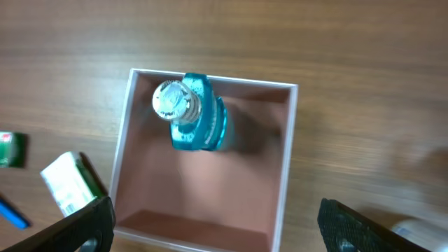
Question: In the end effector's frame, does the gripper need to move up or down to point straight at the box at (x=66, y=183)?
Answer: down

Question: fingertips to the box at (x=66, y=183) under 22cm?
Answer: no

